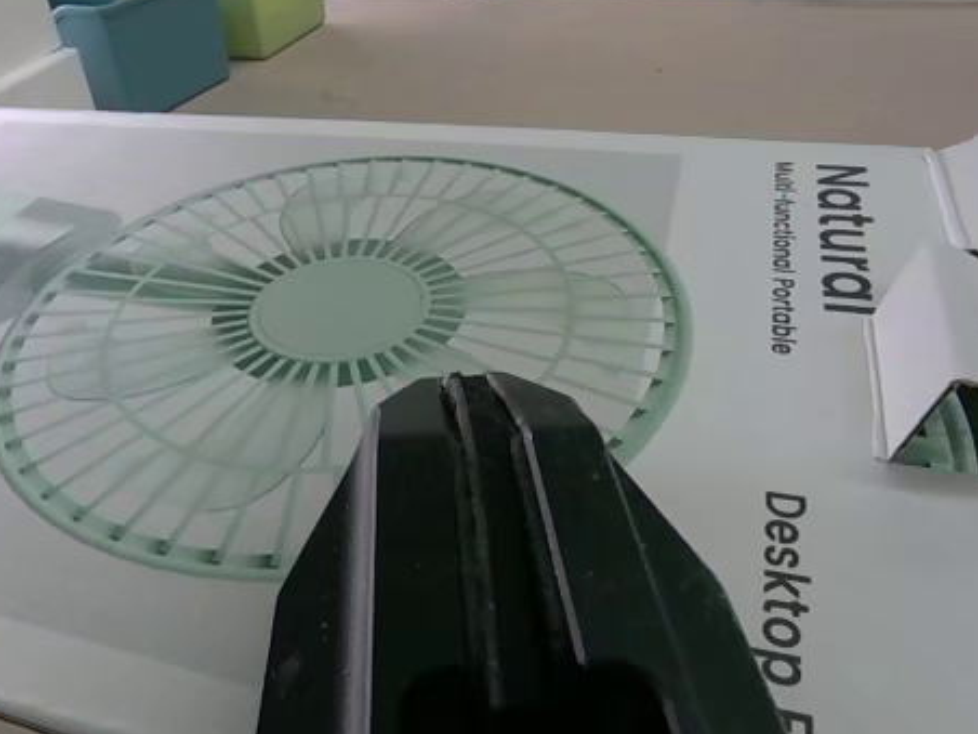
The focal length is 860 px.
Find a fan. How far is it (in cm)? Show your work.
Position in the image: (187, 386)
Edges: (3, 468), (647, 244)
Size in pixels = sqrt((647 - 3)**2 + (468 - 244)**2) = 682 px
Physical size ~ 10.7 cm
Distance from the camera = focal length * physical size / size in pixels = 860 * 10.7 / 682 = 13.5 cm
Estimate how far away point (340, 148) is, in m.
0.19
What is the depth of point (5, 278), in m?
0.16
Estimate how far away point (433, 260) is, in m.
0.15
